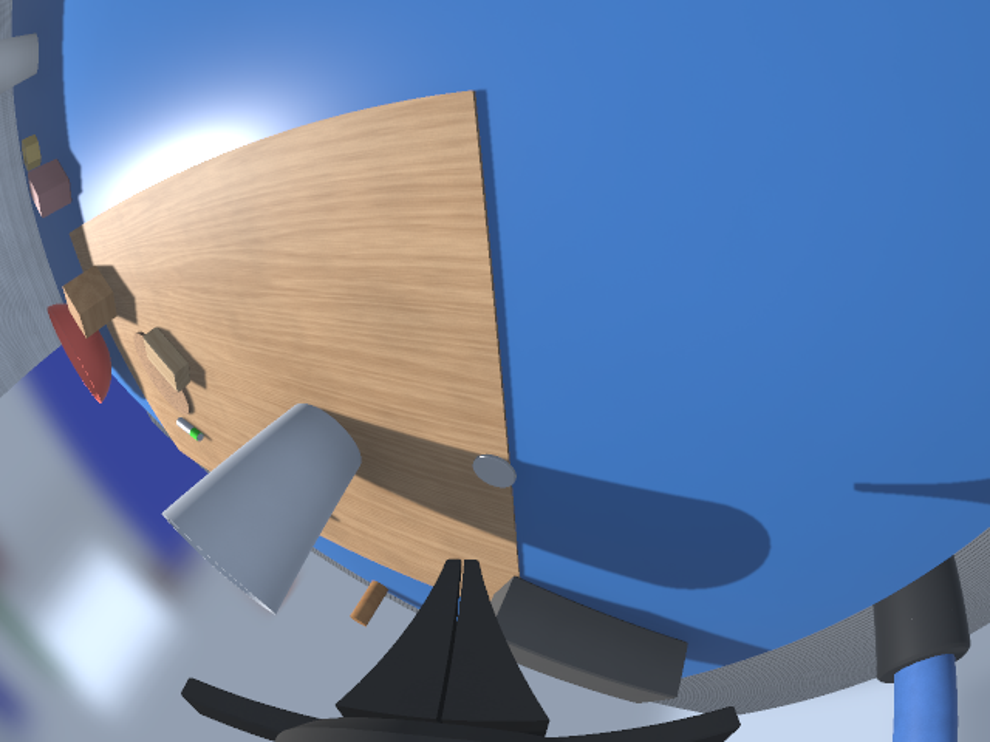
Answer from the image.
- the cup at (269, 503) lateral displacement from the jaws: 3.8 inches to the left
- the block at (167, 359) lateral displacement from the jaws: 10.1 inches to the left
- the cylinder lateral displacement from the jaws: 5.0 inches to the left
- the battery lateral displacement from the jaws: 12.6 inches to the left
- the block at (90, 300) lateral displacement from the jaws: 15.3 inches to the left
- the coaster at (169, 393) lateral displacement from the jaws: 13.0 inches to the left
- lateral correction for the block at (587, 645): right
